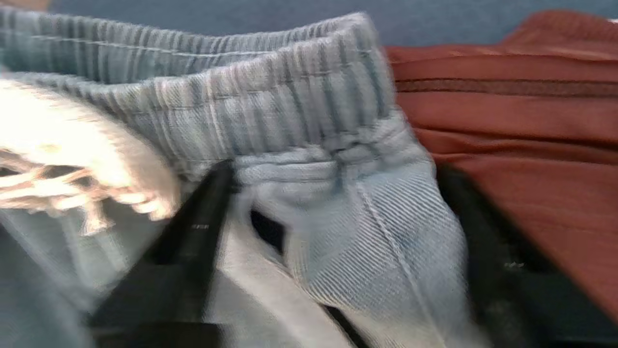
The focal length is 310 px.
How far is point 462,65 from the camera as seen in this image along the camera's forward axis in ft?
0.38

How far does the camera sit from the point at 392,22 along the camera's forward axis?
13.5 centimetres

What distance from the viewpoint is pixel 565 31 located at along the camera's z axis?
108 mm

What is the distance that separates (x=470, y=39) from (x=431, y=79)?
0.03 meters

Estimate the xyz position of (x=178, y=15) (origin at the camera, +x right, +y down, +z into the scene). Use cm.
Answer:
(-7.9, -9.5, 18.5)

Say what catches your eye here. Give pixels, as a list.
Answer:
- rust-brown ribbed garment (522,145)

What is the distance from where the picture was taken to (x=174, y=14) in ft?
0.61

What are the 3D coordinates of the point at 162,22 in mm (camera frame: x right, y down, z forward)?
(-90, -92, 187)

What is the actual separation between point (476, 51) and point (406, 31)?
0.103ft

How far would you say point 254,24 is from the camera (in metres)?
0.16

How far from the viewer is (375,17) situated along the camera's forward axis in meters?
0.14

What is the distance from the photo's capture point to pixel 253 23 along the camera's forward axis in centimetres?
16.4

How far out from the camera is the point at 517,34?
11.5cm
